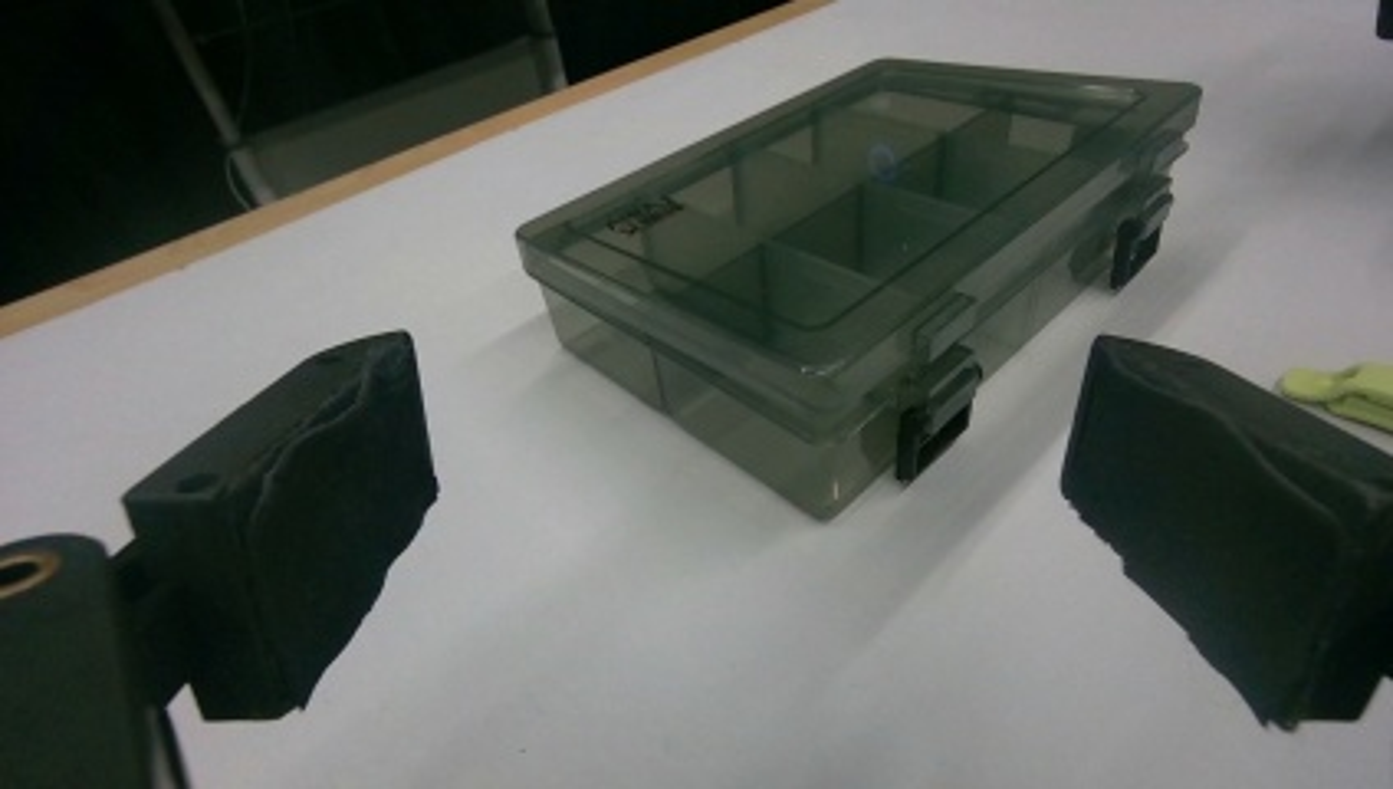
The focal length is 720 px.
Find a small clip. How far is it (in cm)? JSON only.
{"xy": [1351, 389], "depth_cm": 18.6}
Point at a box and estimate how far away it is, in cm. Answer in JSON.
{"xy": [799, 281], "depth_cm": 20.9}
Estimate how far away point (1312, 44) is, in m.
0.41
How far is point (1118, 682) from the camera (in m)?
0.15
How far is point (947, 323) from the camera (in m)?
0.17
